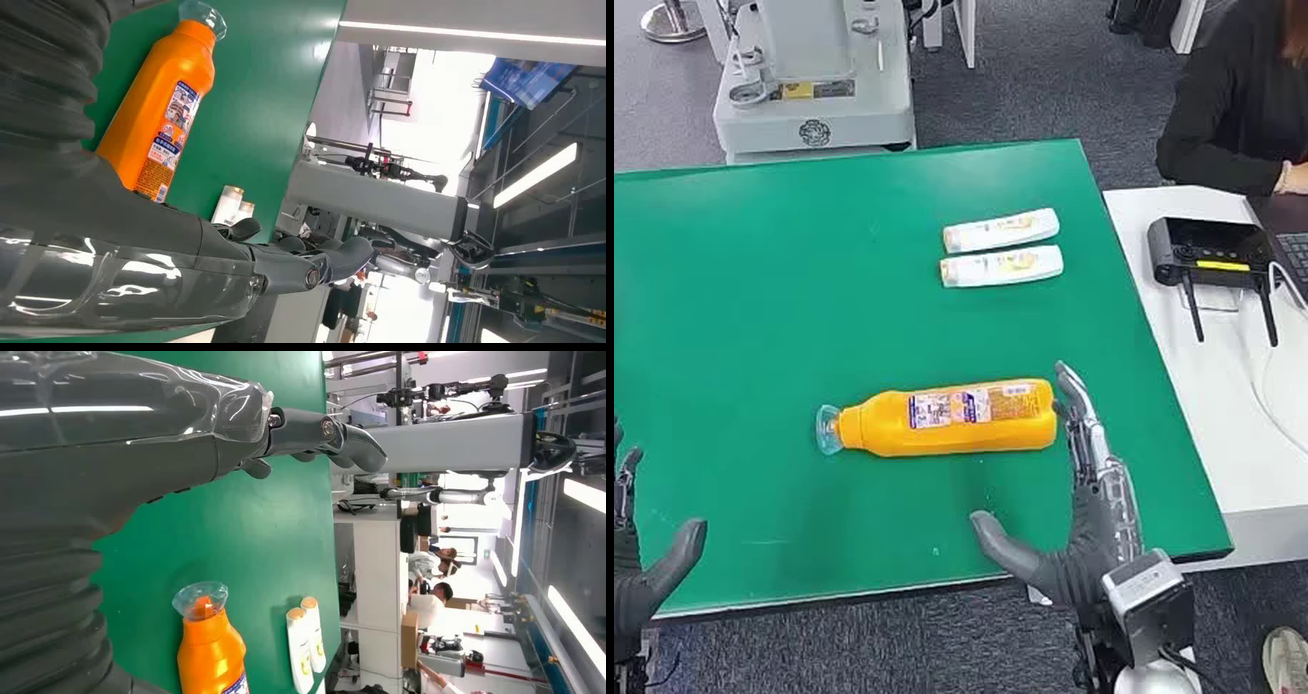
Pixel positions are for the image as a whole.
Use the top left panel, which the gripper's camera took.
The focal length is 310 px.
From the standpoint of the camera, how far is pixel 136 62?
1.232 ft
